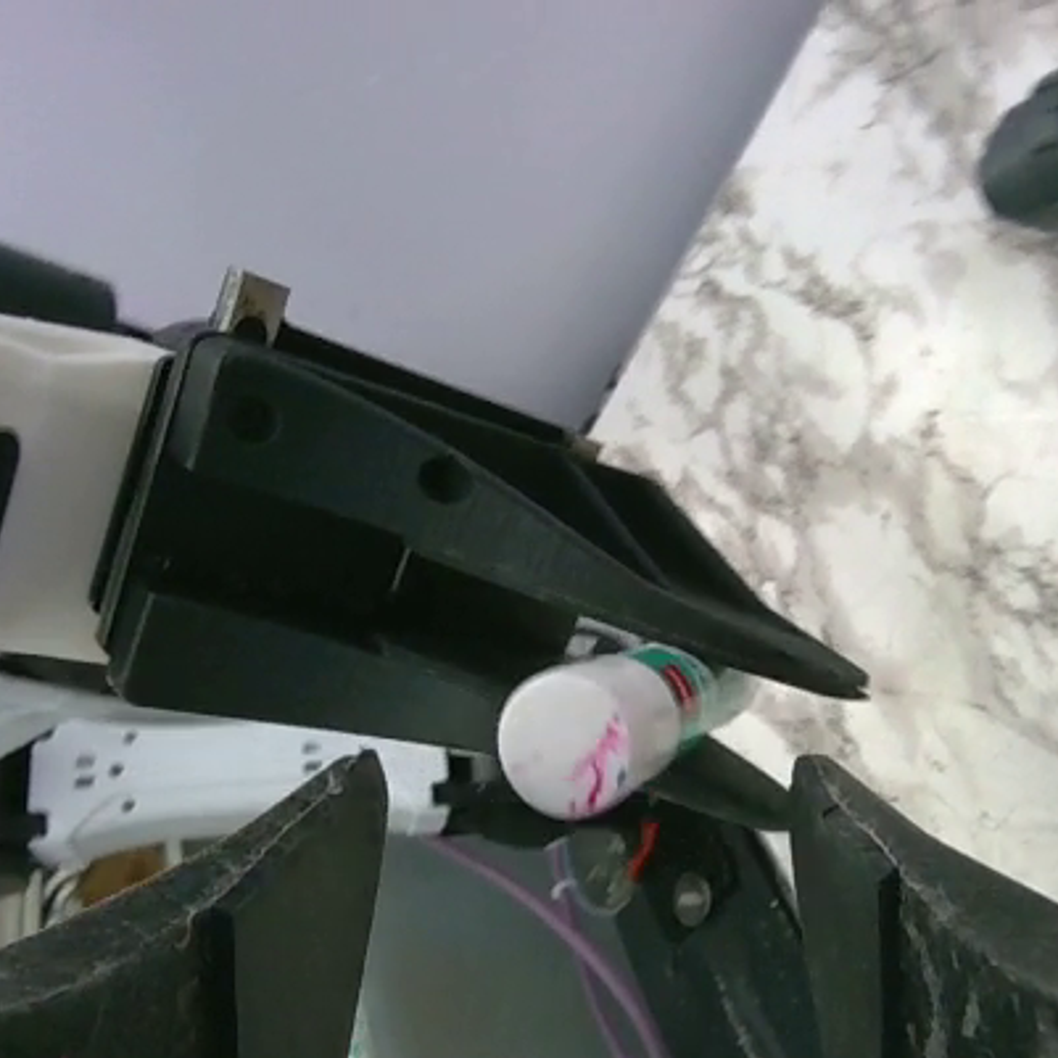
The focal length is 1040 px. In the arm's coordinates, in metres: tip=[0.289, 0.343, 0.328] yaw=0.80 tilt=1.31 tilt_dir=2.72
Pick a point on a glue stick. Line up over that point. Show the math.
Glue stick: pixel (592, 726)
Spot straight below the gripper: (584, 776)
Error right in the picture ≈ 0.011 m
Error up in the picture ≈ 0.005 m
Picture right, in the arm's axes = (cos(yaw), sin(yaw)) = (cos(0.80), sin(0.80)) = (0.697, 0.717)
Picture up, in the arm's axes = (-sin(yaw), cos(yaw)) = (-0.717, 0.697)
Move = error right × picture right + error up × picture up = 0.011 × (0.697, 0.717) + 0.005 × (-0.717, 0.697) = (0.004, 0.011) m
New position = tip + move = (0.289, 0.343) + (0.004, 0.011) = (0.293, 0.354) m
Distance to move = √(0.004² + 0.011²) = 0.012 m
Lined up already (within 0.02 m)? 0.012 < 0.02, so yes
